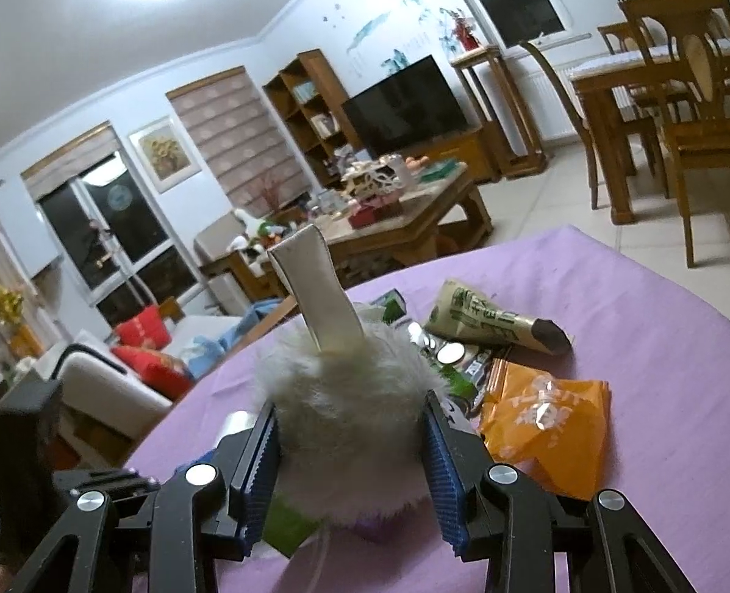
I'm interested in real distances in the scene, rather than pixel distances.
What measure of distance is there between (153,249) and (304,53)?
2590 mm

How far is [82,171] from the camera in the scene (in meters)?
2.659

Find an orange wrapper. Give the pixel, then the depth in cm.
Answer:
[543,423], 16.5 cm

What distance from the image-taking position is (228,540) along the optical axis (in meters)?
0.059

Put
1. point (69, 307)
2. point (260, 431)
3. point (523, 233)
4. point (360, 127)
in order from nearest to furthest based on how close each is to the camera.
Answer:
point (260, 431) → point (523, 233) → point (69, 307) → point (360, 127)

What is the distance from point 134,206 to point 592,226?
3.646 m

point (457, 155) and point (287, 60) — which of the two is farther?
point (287, 60)

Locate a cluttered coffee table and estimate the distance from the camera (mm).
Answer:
(408,213), 1775 mm

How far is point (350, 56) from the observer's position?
3464 millimetres

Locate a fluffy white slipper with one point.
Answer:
(343, 394)

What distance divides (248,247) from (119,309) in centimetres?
134.2

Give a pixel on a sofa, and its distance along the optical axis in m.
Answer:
[118,387], 0.808 m

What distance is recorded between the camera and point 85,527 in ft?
0.159

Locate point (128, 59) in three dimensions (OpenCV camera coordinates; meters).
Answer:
(-2.215, -2.335, 2.571)

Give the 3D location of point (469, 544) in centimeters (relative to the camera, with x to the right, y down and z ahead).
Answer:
(2.2, 4.9, 6.2)

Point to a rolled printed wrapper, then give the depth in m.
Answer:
[489,321], 0.263 m

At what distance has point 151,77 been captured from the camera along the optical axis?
3.059 m

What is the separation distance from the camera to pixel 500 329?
0.255 meters

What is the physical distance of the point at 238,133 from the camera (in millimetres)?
3747

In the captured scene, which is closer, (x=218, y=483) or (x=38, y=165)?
(x=218, y=483)

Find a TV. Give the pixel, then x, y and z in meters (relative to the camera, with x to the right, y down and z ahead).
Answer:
[404,107], at (0.382, -1.777, 3.220)

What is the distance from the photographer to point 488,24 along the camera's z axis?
263.6cm

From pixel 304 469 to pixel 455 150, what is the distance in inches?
130.88
